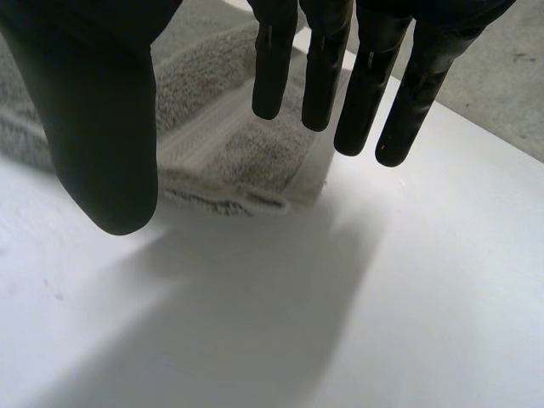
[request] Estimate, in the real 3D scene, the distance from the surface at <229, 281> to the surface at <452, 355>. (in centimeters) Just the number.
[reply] 18.1
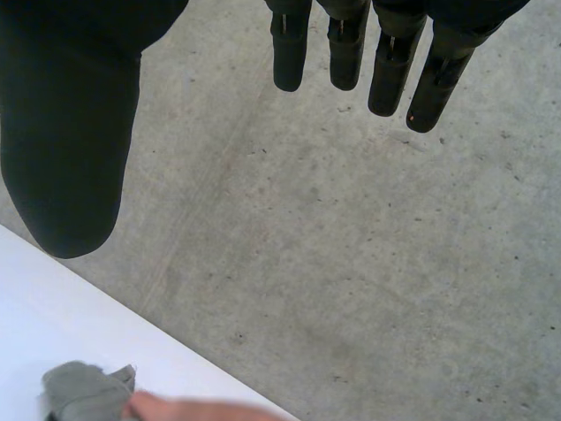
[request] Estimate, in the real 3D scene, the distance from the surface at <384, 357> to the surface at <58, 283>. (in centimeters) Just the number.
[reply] 65.1
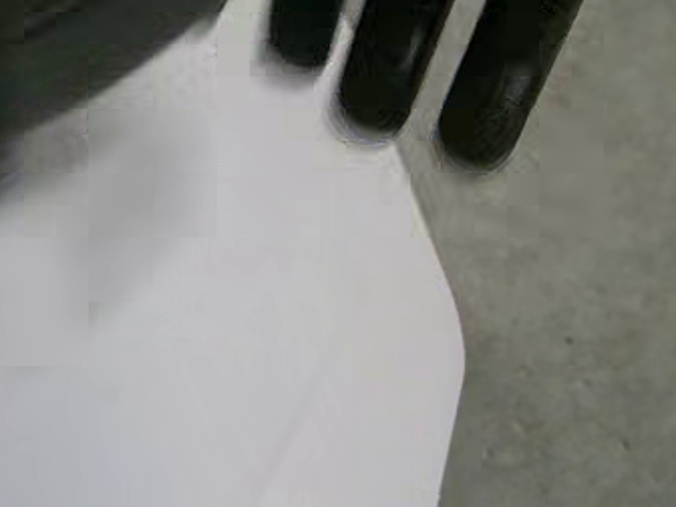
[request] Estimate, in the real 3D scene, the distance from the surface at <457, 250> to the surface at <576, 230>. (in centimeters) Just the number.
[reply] 8.0
